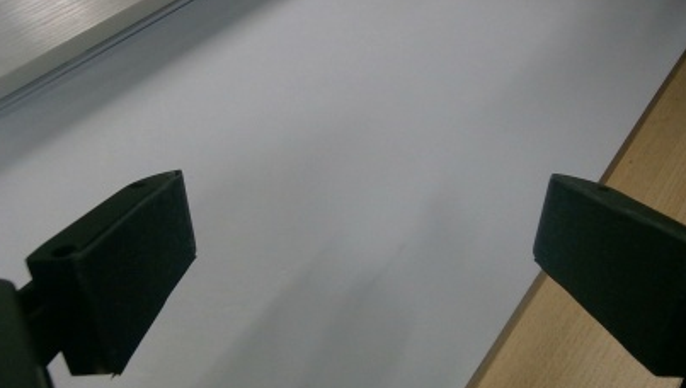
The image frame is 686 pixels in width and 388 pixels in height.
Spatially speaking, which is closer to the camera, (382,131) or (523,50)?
(382,131)

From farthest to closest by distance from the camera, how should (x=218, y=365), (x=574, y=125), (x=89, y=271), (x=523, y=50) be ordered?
(x=523, y=50) > (x=574, y=125) > (x=218, y=365) > (x=89, y=271)

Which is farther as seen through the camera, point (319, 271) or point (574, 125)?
point (574, 125)

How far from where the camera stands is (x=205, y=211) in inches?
6.16

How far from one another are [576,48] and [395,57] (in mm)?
102

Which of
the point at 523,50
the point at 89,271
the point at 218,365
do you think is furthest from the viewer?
the point at 523,50

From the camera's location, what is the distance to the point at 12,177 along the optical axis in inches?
6.63

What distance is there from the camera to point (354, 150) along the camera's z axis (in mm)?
173

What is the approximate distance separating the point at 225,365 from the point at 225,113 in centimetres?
11.9

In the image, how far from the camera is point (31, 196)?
0.16 metres

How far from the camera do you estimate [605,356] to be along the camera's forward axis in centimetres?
13.0

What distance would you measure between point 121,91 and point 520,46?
0.726 feet

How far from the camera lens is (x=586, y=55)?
0.20m

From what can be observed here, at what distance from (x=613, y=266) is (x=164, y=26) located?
0.826 feet

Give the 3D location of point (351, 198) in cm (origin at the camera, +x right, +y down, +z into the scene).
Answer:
(0.4, 0.2, 15.9)

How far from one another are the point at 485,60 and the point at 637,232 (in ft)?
0.52

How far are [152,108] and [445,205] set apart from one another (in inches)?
6.04

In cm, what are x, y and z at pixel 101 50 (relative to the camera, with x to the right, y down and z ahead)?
(-13.9, -8.3, 21.0)

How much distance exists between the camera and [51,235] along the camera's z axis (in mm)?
151

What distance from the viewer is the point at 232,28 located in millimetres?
223

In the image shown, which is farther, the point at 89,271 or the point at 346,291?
the point at 346,291

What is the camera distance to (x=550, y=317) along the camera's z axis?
0.14 meters

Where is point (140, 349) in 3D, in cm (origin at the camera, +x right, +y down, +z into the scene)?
(-7.1, 5.5, 12.8)
